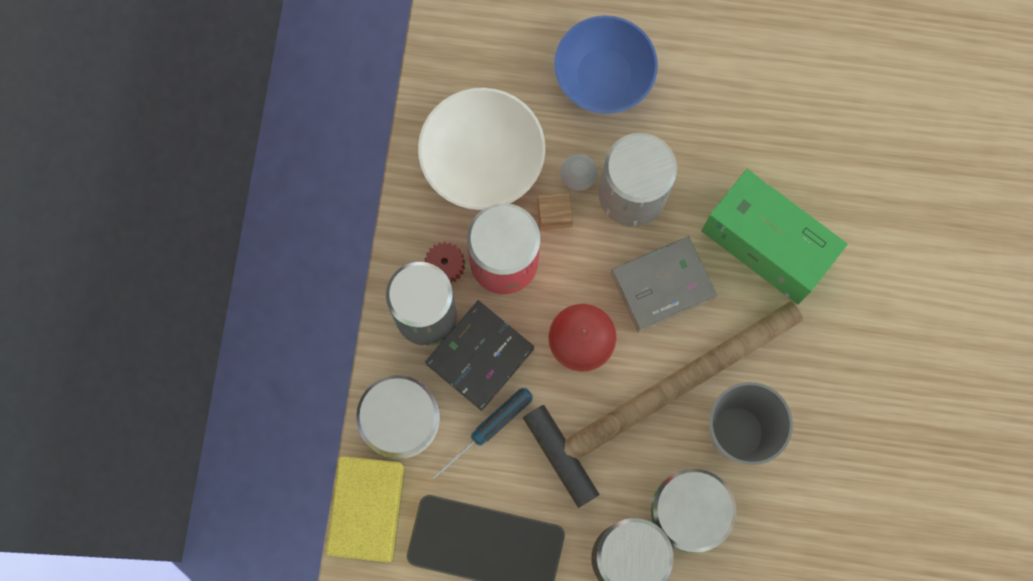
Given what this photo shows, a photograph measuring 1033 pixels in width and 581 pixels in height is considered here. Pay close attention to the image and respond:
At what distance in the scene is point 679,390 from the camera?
1.495 metres

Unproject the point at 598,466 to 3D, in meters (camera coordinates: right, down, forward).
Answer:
(0.086, 0.185, 1.502)

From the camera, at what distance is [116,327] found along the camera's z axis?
1.872 m

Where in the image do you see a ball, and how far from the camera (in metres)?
[578, 172], 1.525 metres

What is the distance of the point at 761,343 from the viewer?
1.508 metres

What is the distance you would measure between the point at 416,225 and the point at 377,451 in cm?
25.3

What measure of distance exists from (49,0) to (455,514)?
0.681 metres

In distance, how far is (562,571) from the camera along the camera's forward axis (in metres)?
1.480

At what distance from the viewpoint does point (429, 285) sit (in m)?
1.416

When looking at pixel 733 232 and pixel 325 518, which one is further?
pixel 325 518

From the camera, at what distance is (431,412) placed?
1478mm

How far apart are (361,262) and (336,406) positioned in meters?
0.258

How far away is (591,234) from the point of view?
5.092 feet

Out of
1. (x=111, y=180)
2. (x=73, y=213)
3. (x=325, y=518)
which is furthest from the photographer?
(x=325, y=518)

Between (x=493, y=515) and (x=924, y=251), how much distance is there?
546mm

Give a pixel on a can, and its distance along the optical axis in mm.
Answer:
[632,552], 1376 mm

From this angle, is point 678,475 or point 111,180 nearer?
point 678,475

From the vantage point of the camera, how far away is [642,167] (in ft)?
4.767

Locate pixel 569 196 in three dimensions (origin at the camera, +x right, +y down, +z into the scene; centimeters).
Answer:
(5.7, -10.1, 153.5)
